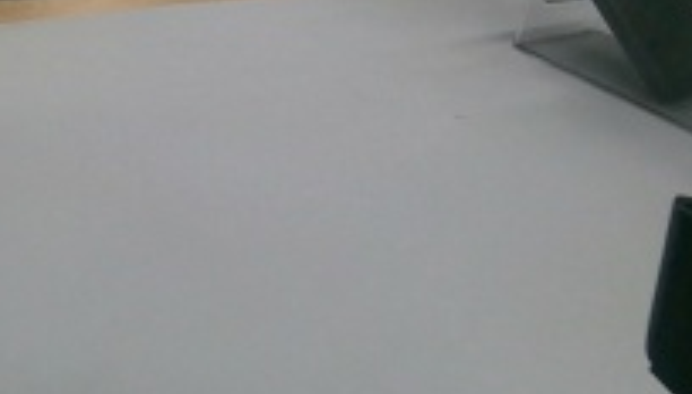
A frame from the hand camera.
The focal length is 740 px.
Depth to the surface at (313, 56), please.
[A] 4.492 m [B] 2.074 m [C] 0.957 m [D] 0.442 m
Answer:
D
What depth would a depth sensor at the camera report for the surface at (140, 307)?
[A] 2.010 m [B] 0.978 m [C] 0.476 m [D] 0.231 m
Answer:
D
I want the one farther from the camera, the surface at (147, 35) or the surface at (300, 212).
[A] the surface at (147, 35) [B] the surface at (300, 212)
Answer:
A
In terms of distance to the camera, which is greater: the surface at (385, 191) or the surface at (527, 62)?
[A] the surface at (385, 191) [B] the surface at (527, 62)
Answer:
B
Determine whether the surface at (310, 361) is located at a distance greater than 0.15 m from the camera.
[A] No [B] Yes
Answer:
B
